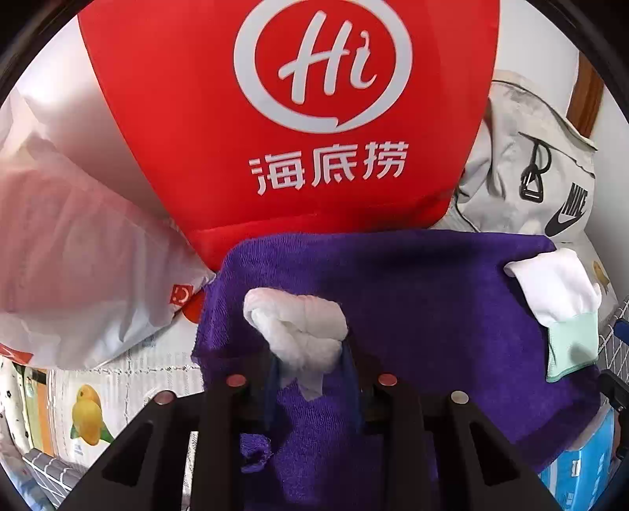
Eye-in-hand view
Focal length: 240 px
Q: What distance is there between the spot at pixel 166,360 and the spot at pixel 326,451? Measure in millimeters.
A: It comes to 141 millimeters.
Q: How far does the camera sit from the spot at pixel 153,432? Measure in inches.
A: Its depth is about 1.8 inches.
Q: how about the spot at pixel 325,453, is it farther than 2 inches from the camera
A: Yes
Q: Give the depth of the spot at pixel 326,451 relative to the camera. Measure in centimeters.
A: Its depth is about 12.3 centimeters.
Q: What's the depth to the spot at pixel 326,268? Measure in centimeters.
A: 17.5 centimeters.
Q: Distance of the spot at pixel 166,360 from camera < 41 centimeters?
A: Yes
